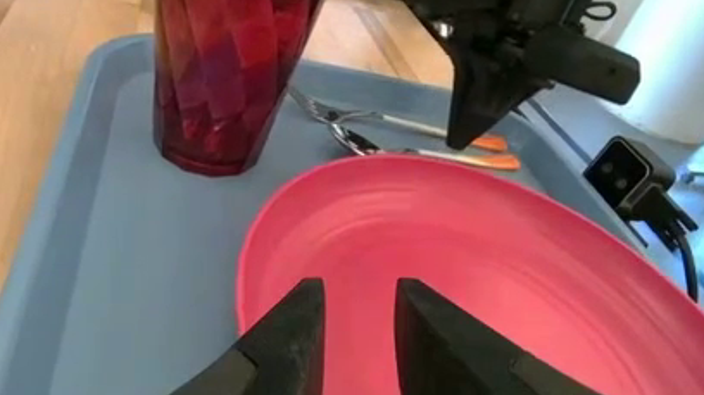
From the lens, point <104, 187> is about 29 cm away.
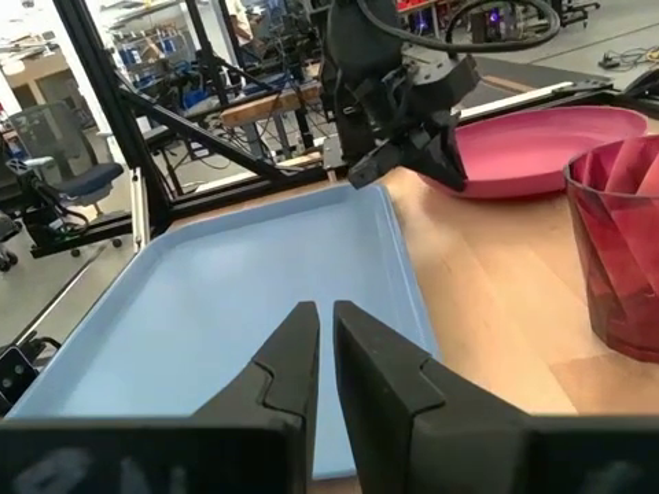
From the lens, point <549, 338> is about 32 cm away.
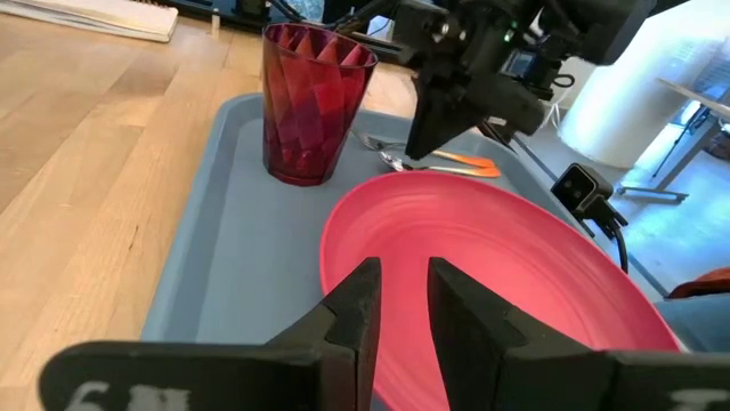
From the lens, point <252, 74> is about 51 cm away.
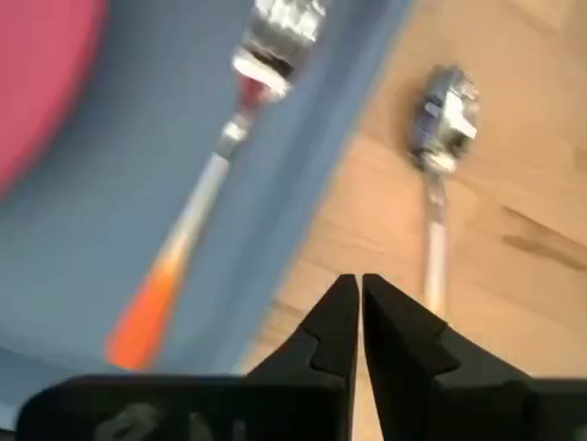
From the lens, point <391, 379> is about 7 cm away.
